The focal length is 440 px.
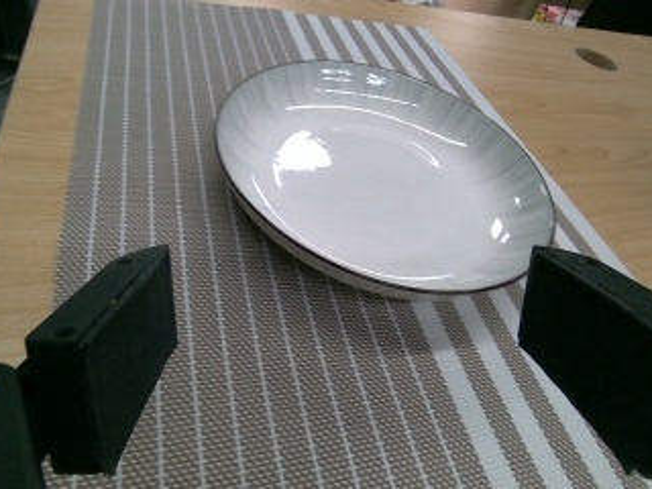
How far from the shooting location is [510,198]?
0.253m

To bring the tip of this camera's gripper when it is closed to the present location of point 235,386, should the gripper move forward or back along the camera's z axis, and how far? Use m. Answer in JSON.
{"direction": "forward", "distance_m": 0.049}

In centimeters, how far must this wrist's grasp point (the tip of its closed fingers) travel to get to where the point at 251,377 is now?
7.6

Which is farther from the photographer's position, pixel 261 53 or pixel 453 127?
pixel 261 53

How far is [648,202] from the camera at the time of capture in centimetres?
32.4

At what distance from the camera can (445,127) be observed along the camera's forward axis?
288 mm

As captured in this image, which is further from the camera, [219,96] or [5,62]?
[5,62]

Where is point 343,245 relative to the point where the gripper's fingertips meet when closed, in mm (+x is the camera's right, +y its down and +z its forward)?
(3, -7, 106)

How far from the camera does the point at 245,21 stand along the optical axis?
0.358 m

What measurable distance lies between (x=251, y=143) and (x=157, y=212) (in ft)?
0.210

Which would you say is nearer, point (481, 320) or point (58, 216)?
point (58, 216)

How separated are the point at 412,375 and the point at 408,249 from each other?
0.230 feet

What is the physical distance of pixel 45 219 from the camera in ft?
0.621

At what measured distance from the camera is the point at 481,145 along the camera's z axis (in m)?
0.277

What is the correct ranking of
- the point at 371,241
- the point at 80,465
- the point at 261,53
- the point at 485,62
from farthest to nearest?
the point at 485,62, the point at 261,53, the point at 371,241, the point at 80,465

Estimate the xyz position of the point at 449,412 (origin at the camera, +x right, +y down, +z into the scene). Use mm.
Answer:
(49, 67, 178)

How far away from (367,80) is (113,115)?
0.158 metres

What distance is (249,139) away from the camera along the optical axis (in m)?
0.238

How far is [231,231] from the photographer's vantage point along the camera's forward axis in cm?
21.0

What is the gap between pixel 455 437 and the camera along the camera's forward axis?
6.77 inches

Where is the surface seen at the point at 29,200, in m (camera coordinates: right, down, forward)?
(-0.134, -0.020, 0.194)

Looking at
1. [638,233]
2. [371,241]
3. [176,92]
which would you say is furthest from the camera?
[638,233]

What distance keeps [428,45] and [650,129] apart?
21.5 centimetres

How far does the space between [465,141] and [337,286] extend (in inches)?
5.55

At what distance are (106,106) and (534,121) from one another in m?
0.318

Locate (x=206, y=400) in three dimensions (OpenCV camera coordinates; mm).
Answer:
(-43, 56, 157)

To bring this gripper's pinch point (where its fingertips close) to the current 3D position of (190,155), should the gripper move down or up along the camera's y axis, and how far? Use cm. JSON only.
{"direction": "up", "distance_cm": 5.6}
